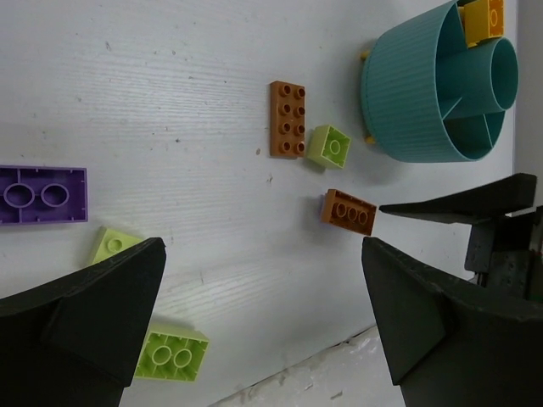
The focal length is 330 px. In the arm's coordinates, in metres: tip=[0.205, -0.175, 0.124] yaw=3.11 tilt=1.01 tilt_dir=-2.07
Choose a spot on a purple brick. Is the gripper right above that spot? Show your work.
Purple brick: pixel (42, 195)
Spot straight below the gripper: (173, 227)
Gap right in the image ≈ -0.081 m
Gap up in the image ≈ 0.023 m
Image right, in the arm's axes = (cos(yaw), sin(yaw)) = (cos(3.11), sin(3.11)) = (-1.000, 0.032)
Image up, in the arm's axes = (-sin(yaw), cos(yaw)) = (-0.032, -1.000)
Move = gap right × image right + gap up × image up = -0.081 × (-1.000, 0.032) + 0.023 × (-0.032, -1.000) = (0.080, -0.026) m
Target = tip + move = (0.205, -0.175) + (0.080, -0.026) = (0.285, -0.201) m
Distance to move = √(0.080² + (-0.026)²) = 0.084 m
Lined up (within 0.02 m)? 0.084 ≥ 0.02, so no
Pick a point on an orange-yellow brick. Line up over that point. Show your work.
Orange-yellow brick: pixel (484, 17)
Spot straight below the gripper: (173, 227)
Gap right in the image ≈ 0.228 m
Gap up in the image ≈ 0.171 m
Image right, in the arm's axes = (cos(yaw), sin(yaw)) = (cos(3.11), sin(3.11)) = (-1.000, 0.032)
Image up, in the arm's axes = (-sin(yaw), cos(yaw)) = (-0.032, -1.000)
Move = gap right × image right + gap up × image up = 0.228 × (-1.000, 0.032) + 0.171 × (-0.032, -1.000) = (-0.233, -0.164) m
Target = tip + move = (0.205, -0.175) + (-0.233, -0.164) = (-0.028, -0.339) m
Distance to move = √((-0.233)² + (-0.164)²) = 0.285 m
Lined up already (within 0.02 m)? 0.285 ≥ 0.02, so no
